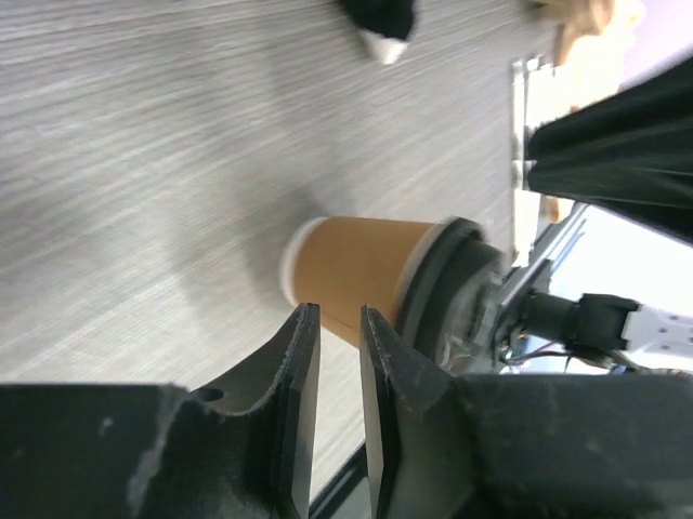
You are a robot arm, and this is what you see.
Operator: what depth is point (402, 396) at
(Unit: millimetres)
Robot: 68mm.
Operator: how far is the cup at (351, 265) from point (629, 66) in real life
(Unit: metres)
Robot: Straight line: 0.669m.
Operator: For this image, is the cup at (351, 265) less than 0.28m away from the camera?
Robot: yes
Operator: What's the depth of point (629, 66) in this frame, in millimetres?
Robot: Depth: 634mm.
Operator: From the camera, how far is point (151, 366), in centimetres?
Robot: The camera is 20.0cm from point (151, 366).
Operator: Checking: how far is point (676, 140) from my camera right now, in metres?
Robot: That's 0.126m.
